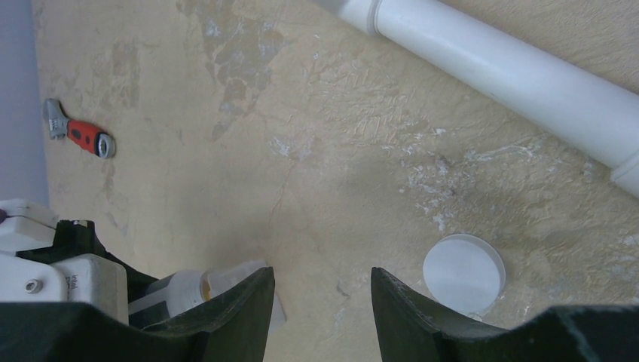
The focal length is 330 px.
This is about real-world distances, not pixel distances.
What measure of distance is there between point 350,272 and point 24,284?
168 mm

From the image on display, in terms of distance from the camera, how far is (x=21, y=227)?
0.12m

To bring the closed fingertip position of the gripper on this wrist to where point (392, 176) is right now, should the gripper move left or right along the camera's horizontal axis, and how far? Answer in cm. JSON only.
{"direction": "right", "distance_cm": 4.3}

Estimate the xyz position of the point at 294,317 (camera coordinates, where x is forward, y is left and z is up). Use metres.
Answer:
(0.259, 0.025, -0.105)

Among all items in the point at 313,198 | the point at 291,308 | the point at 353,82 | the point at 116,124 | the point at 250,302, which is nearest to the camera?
the point at 250,302

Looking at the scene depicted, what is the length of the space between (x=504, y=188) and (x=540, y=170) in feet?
0.06

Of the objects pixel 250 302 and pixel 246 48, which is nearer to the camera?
pixel 250 302

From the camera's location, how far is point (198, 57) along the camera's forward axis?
0.30 m

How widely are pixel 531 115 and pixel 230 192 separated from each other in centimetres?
23.6

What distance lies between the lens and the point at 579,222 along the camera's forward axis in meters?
0.15

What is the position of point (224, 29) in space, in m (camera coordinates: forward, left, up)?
(0.280, 0.087, 0.134)

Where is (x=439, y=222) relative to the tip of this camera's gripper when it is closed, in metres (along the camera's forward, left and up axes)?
(0.039, -0.067, 0.015)

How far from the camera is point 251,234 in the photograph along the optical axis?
0.28 metres

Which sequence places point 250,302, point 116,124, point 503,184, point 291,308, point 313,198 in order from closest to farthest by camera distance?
point 250,302 < point 503,184 < point 313,198 < point 291,308 < point 116,124

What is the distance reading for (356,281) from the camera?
222mm

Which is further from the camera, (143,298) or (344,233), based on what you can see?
(143,298)

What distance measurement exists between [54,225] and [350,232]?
0.16m

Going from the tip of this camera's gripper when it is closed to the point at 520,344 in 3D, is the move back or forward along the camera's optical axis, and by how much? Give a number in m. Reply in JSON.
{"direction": "back", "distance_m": 0.106}

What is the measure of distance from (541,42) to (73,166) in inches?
25.16

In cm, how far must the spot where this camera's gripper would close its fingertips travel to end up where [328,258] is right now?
8.9

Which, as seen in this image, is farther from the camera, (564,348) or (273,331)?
(273,331)

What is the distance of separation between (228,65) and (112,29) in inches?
9.47

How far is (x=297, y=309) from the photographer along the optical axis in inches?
10.10

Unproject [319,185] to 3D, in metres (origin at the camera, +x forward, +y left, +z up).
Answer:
(0.233, 0.004, -0.001)

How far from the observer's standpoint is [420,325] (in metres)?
0.07

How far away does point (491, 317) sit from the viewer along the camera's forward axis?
172 mm

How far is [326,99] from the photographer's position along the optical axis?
0.731 feet
